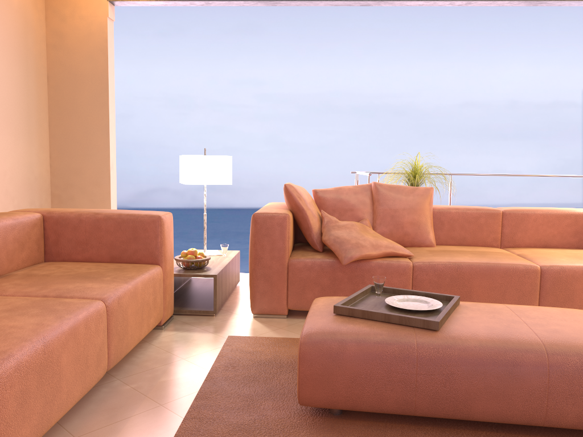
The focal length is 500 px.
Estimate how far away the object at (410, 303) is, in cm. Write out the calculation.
Edges: (385, 300), (443, 304)
Physical size: about 24.8 cm
Size in the image = sqrt((443 - 385)^2 + (304 - 300)^2) = 58 px
Depth = focal length * physical size / size in the image = 500 * 24.8 / 58 = 213.8 cm
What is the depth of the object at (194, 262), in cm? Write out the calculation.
Edges: (174, 259), (209, 260)
Physical size: about 23.4 cm
Size in the image = sqrt((209 - 174)^2 + (260 - 259)^2) = 35 px
Depth = focal length * physical size / size in the image = 500 * 23.4 / 35 = 334.3 cm
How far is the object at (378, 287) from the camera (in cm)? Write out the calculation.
Edges: (380, 276), (379, 296)
Physical size: about 9.2 cm
Size in the image = sqrt((380 - 379)^2 + (296 - 276)^2) = 20 px
Depth = focal length * physical size / size in the image = 500 * 9.2 / 20 = 230.0 cm
